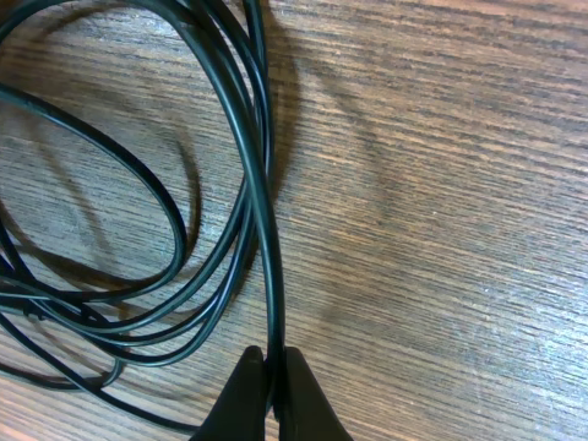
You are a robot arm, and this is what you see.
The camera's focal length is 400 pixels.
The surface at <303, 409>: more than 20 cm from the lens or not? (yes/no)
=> no
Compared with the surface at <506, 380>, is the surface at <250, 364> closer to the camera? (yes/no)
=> yes
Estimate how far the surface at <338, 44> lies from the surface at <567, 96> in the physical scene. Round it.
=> 4 cm
